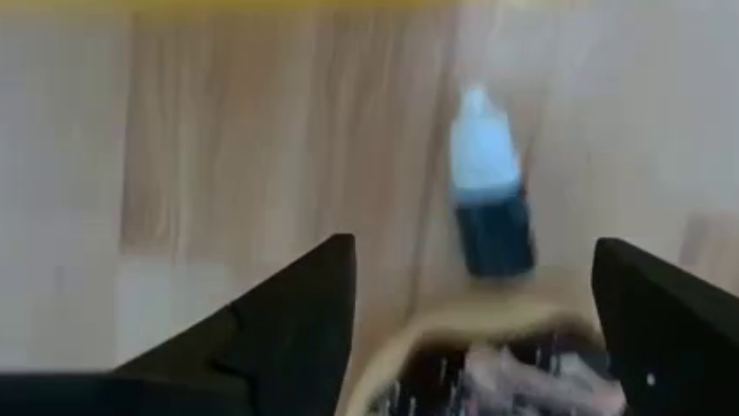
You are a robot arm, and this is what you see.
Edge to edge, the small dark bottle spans 2.0 cm.
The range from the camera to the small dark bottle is 15.2 cm.
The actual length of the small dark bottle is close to 5.2 cm.
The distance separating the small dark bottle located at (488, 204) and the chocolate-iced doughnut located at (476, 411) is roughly 5.1 cm.
